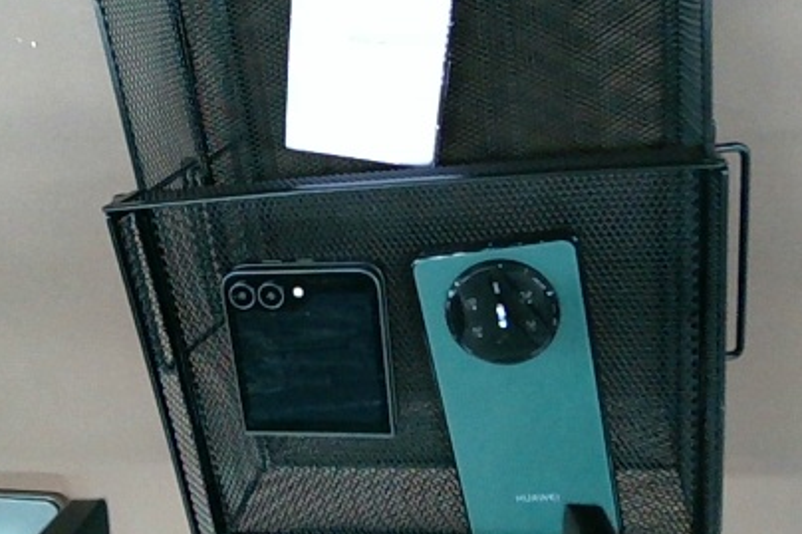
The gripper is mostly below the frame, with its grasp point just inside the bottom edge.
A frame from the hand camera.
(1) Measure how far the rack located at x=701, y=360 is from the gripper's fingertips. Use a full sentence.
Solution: The distance from the fingertips to the rack located at x=701, y=360 is 219mm.
